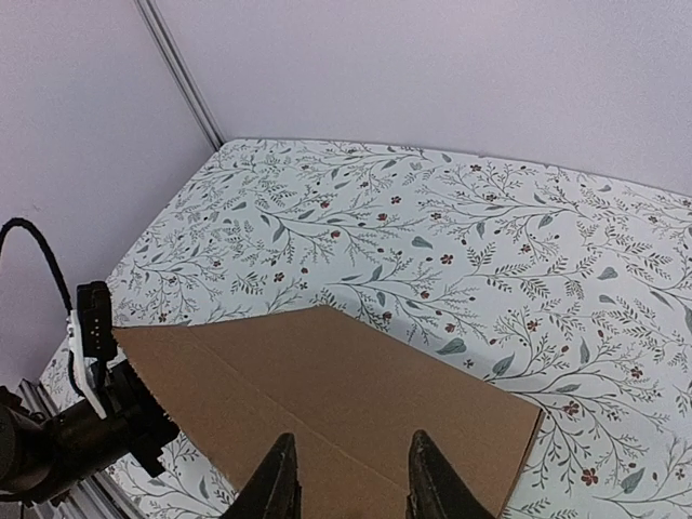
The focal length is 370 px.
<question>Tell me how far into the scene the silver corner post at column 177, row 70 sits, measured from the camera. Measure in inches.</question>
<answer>28.1 inches</answer>
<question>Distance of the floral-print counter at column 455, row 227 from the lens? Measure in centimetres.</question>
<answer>49.9 centimetres</answer>
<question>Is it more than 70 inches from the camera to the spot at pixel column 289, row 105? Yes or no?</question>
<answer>no</answer>
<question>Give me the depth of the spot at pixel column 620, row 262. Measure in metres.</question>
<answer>0.390 metres</answer>
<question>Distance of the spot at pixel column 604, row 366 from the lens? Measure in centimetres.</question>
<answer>32.2 centimetres</answer>
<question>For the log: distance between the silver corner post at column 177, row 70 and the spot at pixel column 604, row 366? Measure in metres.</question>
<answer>0.951 metres</answer>
